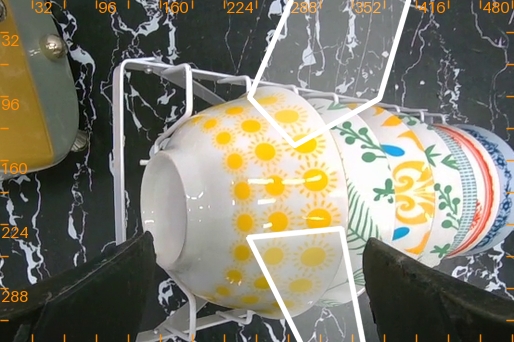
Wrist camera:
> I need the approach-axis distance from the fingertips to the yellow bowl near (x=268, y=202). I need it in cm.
Around 0.7 cm to go.
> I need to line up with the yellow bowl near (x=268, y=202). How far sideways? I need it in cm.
0.5 cm right, roughly.
